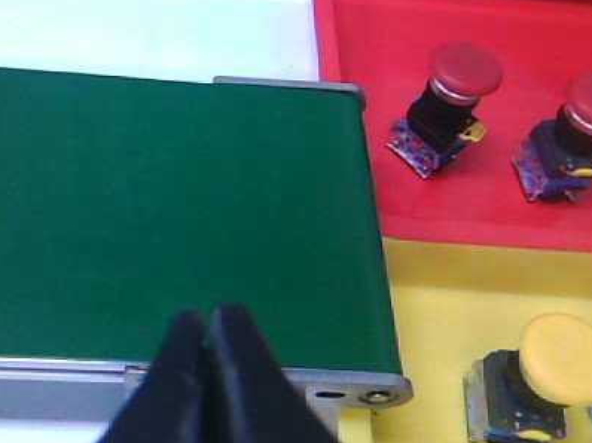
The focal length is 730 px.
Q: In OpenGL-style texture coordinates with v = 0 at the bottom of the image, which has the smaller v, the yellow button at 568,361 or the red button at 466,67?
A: The yellow button.
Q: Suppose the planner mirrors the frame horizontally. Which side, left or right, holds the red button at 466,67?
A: Left.
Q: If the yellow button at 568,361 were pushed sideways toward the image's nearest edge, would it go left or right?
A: Right.
